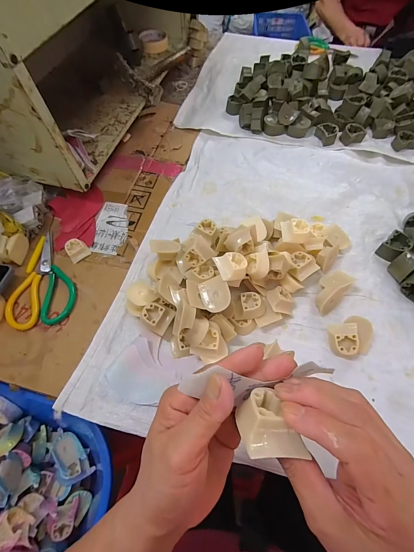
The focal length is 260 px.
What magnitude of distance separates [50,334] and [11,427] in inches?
6.97

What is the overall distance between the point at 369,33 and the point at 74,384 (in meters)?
1.342

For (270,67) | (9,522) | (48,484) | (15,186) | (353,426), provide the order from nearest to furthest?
(353,426)
(9,522)
(48,484)
(15,186)
(270,67)

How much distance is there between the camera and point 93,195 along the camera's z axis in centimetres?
54.3

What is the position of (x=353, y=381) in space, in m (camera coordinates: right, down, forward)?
(0.208, 0.151, 0.368)

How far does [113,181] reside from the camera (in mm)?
563

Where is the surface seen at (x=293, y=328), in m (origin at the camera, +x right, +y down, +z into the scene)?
(0.138, 0.083, 0.411)

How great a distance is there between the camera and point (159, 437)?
178 mm

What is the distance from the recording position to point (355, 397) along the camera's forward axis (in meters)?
0.173

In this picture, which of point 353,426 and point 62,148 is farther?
point 62,148

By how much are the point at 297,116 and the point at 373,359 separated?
1.829 feet

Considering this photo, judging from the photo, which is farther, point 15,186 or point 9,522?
point 15,186

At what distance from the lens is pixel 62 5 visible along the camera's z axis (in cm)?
36.8

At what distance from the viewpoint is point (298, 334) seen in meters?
0.407

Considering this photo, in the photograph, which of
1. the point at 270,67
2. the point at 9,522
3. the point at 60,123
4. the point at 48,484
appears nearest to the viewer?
the point at 9,522

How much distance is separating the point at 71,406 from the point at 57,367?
67 millimetres

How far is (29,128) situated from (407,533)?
1.933ft

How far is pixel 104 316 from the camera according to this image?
1.383ft

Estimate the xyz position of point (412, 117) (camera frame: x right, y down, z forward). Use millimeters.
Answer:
(476, -367, 598)

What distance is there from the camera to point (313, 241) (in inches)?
17.74

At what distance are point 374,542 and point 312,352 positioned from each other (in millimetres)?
267

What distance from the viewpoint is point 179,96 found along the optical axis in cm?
72.6

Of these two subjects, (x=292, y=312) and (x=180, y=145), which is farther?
(x=180, y=145)
